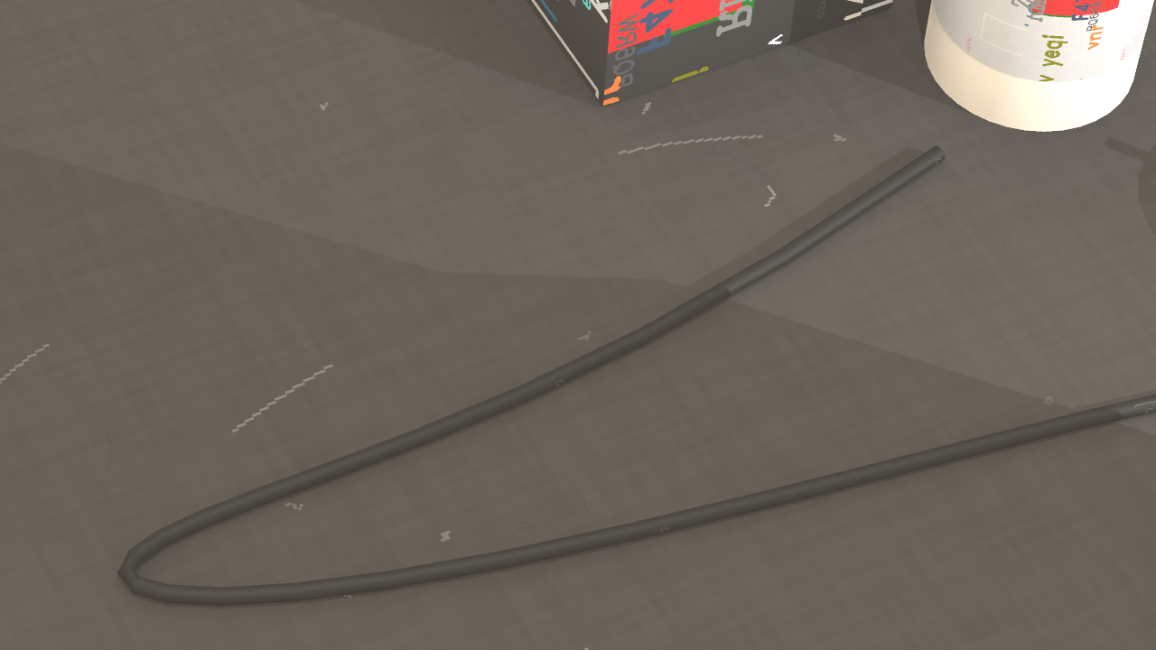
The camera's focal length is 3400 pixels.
Operator: Depth of the spot at pixel (626, 336) from the viewer?
Robot: 0.669 m
Operator: please estimate depth for the spot at pixel (137, 554)
Robot: 0.629 m
Operator: how far away is the spot at pixel (478, 576) from the camera in this shot
Robot: 0.634 m
Operator: What depth does the camera see the spot at pixel (204, 512) at?
Robot: 0.636 m
Operator: Guess how far the spot at pixel (149, 579) is from the lens.
Robot: 0.626 m
Operator: I'd like the distance from the camera to the spot at pixel (588, 85).
Robot: 0.717 m
Operator: distance camera the spot at pixel (147, 543)
Robot: 0.631 m
